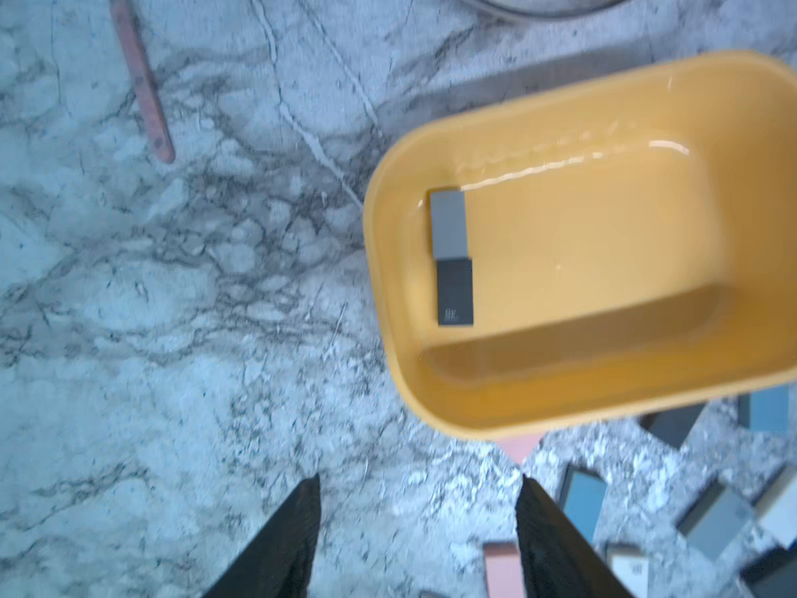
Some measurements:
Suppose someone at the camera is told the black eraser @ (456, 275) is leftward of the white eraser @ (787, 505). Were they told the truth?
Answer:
yes
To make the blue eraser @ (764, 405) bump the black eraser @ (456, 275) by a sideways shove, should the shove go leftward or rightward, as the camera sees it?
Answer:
leftward
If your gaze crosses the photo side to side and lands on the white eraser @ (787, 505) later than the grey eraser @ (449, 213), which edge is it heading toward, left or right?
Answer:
right
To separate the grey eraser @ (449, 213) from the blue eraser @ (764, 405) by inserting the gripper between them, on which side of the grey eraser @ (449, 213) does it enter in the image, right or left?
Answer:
right
